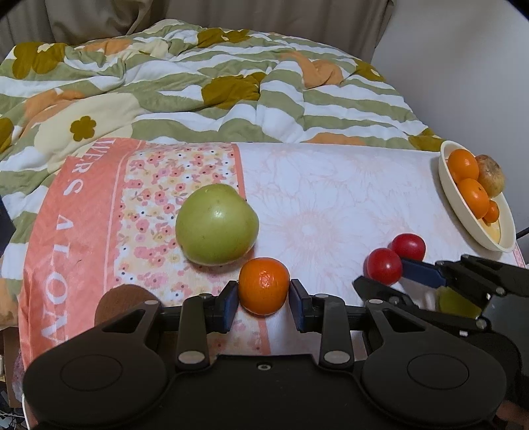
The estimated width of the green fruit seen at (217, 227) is 0.051 m.
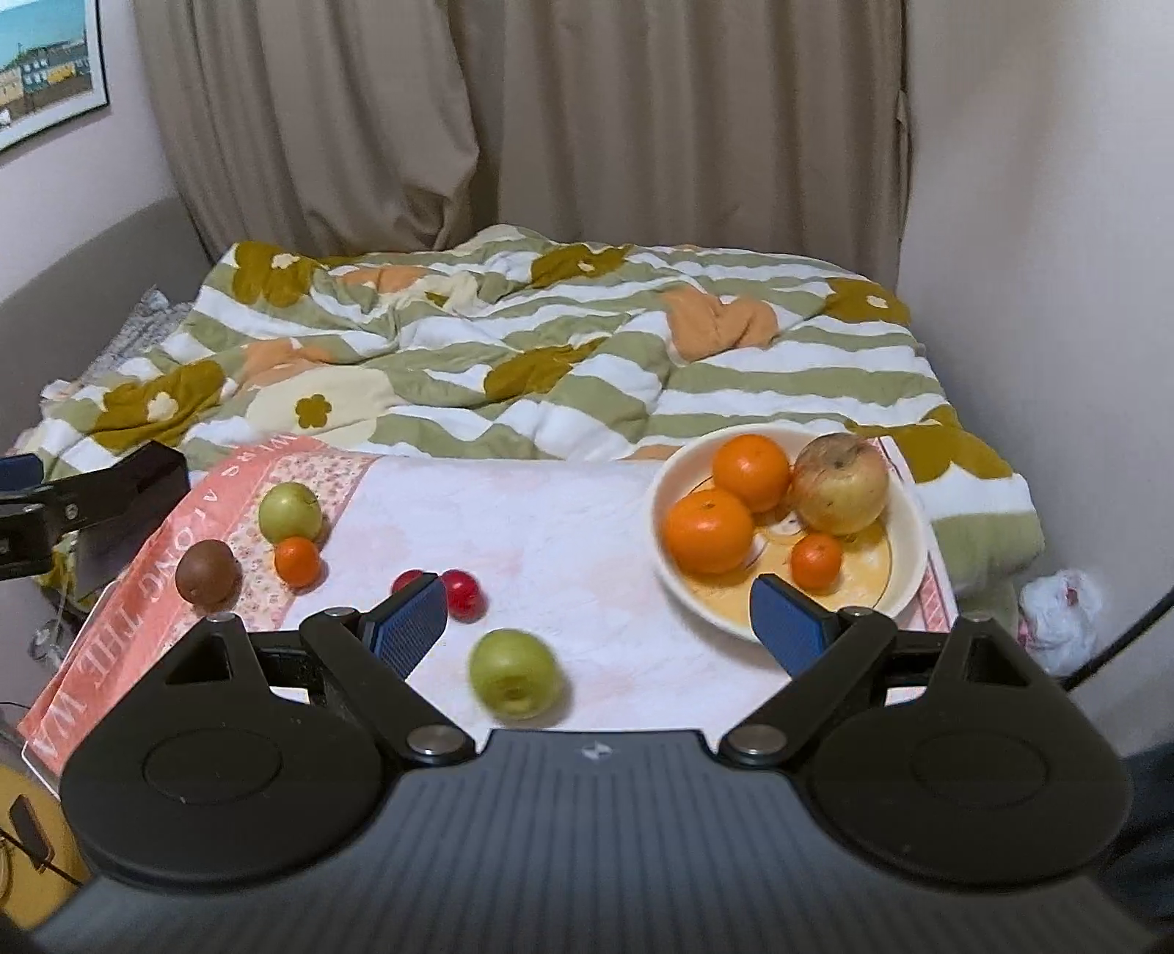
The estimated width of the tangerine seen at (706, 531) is 0.059 m.
